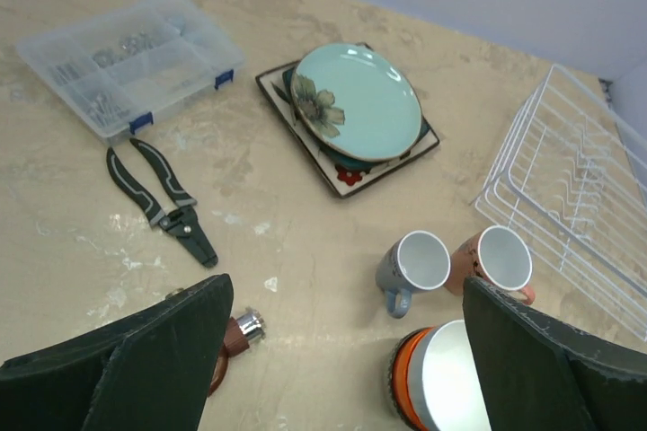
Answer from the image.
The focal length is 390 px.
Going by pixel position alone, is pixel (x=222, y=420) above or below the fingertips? below
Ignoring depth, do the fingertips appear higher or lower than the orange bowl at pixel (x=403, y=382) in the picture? higher
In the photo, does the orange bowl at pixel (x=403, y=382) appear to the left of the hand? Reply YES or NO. NO
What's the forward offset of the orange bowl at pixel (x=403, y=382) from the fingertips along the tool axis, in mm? 55 mm
